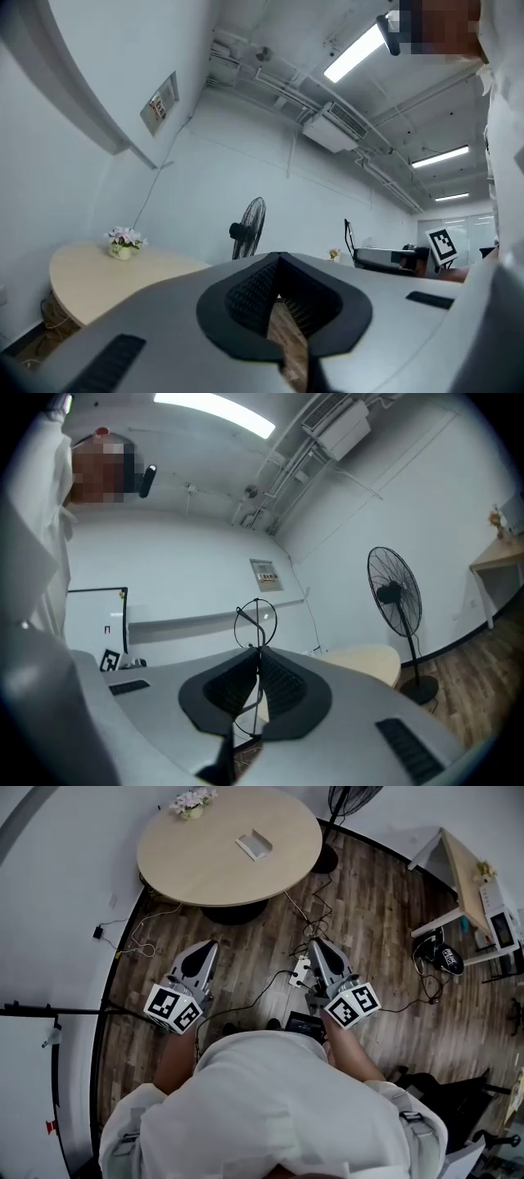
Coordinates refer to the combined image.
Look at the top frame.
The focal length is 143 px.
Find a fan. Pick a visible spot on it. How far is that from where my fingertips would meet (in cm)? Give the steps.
Where the fingertips would meet: at (287, 247), depth ≈ 11.0 cm
Fan: at (246, 225), depth ≈ 138.6 cm
Forward = object depth − fingertip depth = 138.6 − 11.0 = 127.6 cm
Right of the fingertips ≈ -31.8 cm
Down from the fingertips ≈ 39.9 cm
Total distance = √(forward² + right² + down²) = √(127.6² + (-31.8)² + 39.9²) = 137.4 cm
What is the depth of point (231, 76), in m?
1.90
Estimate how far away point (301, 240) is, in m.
2.31
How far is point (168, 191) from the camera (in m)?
1.59
